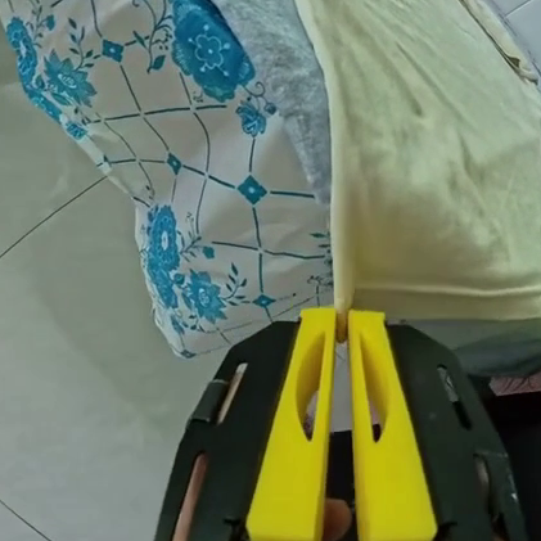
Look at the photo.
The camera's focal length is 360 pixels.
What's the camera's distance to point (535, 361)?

33.5 centimeters

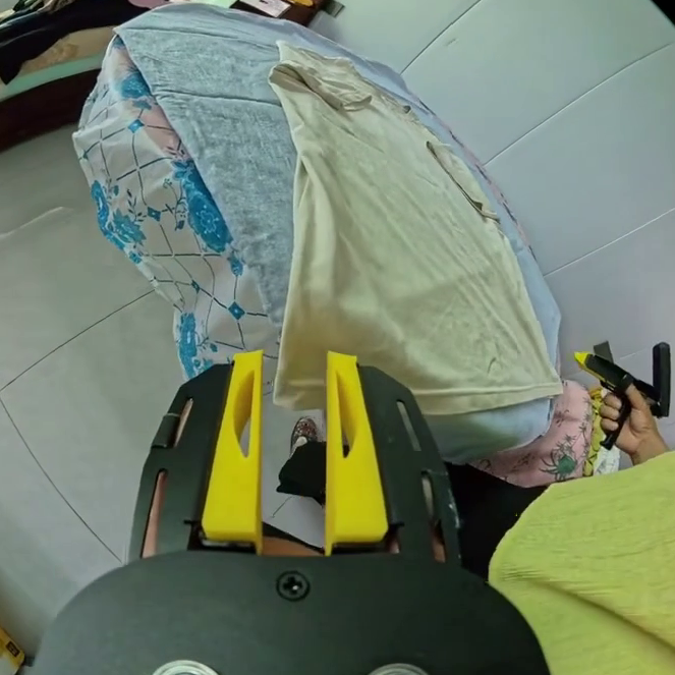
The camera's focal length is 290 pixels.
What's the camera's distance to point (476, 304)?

42.2 centimeters

